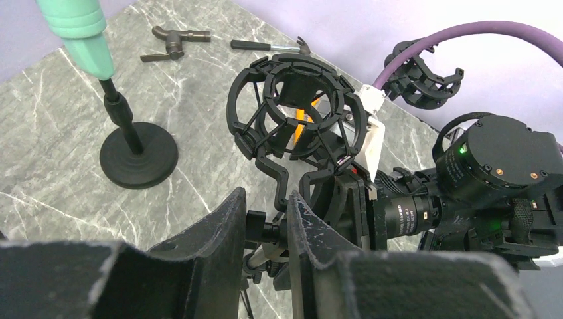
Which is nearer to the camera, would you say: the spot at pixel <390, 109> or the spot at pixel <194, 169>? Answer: The spot at pixel <194, 169>.
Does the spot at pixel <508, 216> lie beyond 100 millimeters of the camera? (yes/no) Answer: Yes.
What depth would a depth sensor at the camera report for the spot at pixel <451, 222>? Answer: 255 millimeters.
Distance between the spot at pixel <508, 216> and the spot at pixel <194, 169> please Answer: 394 millimeters.
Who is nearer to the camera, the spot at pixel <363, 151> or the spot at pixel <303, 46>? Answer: The spot at pixel <363, 151>.
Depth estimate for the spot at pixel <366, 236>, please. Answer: 223 millimeters.
